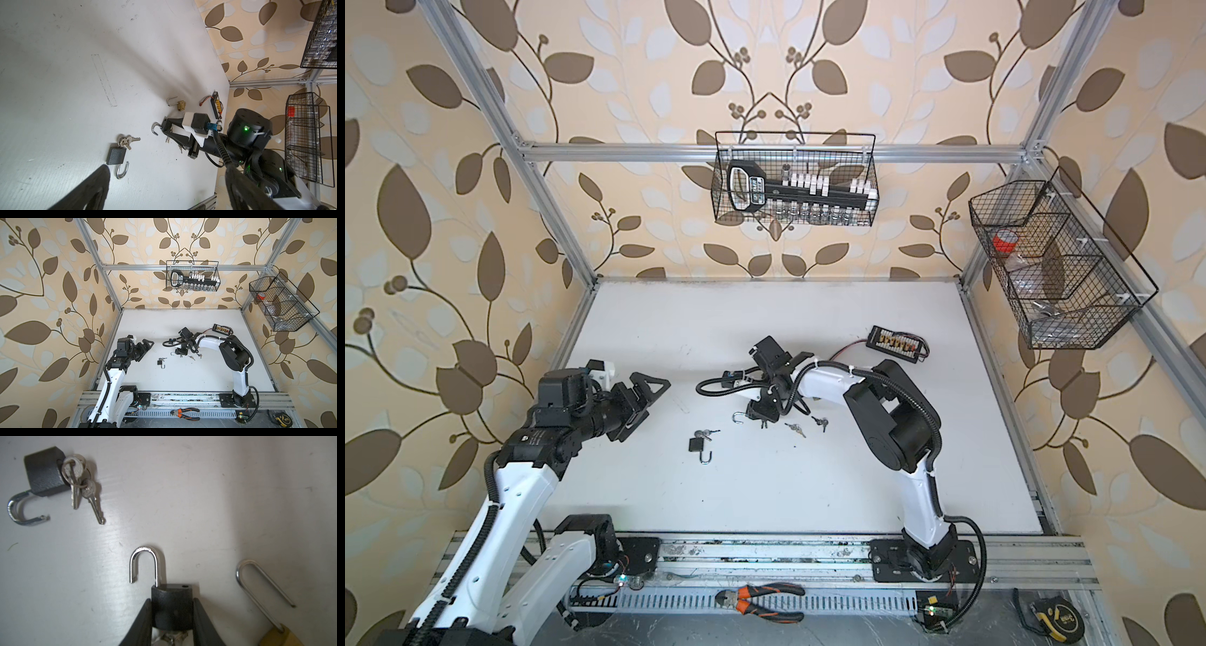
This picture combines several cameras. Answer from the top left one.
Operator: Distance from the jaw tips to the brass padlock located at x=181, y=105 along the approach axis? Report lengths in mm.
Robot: approximately 279 mm
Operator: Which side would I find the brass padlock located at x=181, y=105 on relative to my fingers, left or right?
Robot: right
